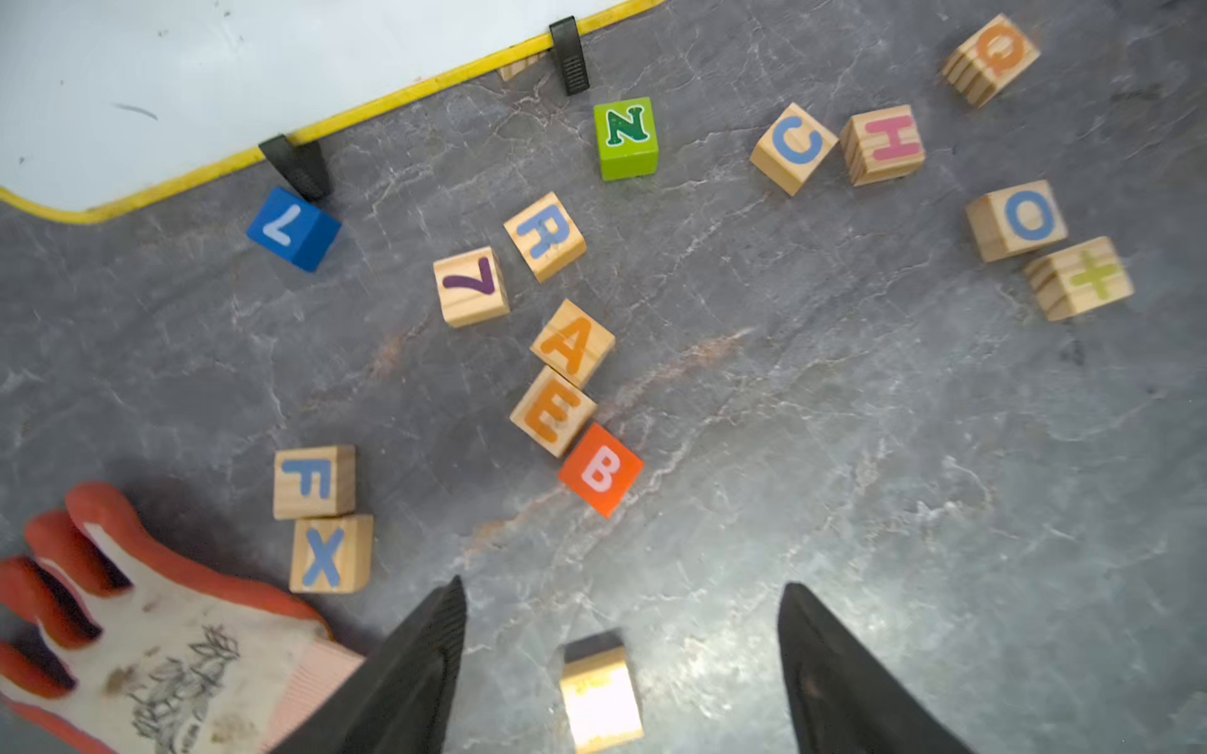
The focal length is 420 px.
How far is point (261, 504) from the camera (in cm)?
20.8
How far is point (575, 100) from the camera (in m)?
0.232
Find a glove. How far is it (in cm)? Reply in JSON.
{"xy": [211, 663], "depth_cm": 18.1}
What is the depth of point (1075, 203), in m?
0.218
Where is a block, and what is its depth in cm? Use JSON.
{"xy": [291, 229], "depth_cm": 21.1}
